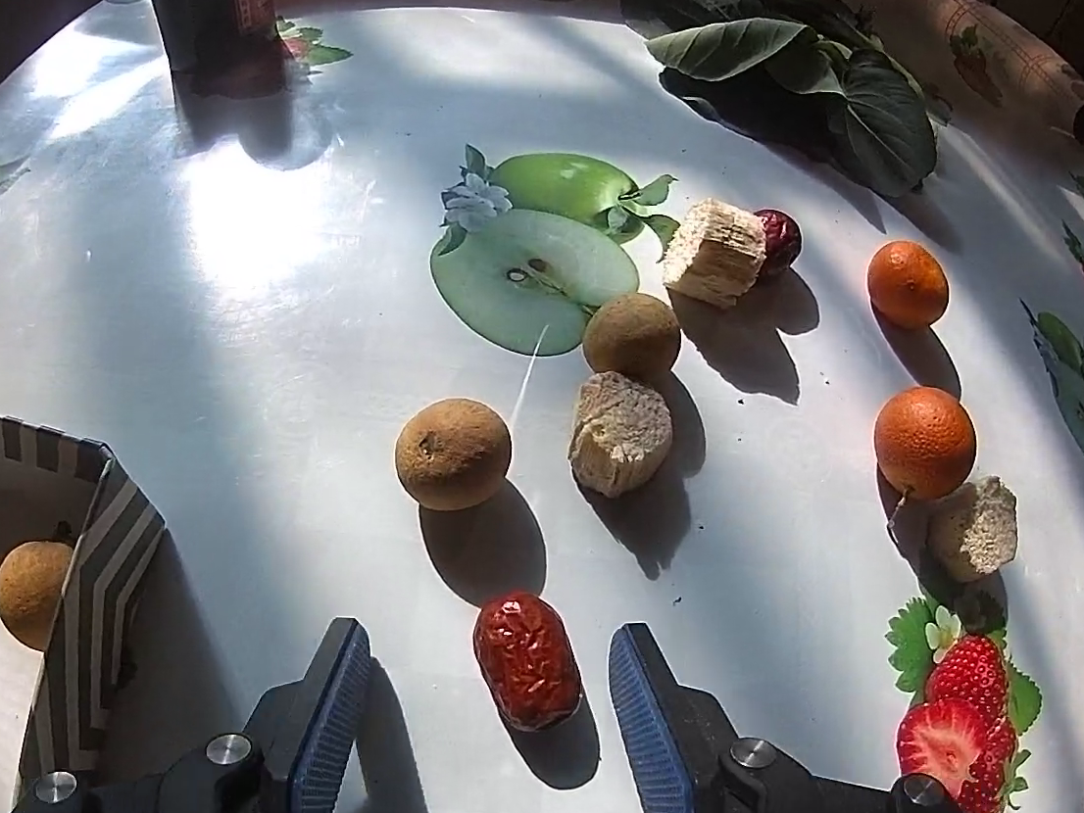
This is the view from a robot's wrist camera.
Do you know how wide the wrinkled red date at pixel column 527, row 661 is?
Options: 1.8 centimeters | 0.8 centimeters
1.8 centimeters

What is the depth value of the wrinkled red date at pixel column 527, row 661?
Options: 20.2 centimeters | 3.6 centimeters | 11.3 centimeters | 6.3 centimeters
11.3 centimeters

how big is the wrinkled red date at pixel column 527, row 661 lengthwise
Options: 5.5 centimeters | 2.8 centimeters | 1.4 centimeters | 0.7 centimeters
2.8 centimeters

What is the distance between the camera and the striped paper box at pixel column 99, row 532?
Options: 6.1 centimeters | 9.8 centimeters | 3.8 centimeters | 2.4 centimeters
9.8 centimeters

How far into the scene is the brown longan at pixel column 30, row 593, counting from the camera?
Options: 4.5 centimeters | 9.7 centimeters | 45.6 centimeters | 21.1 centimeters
9.7 centimeters

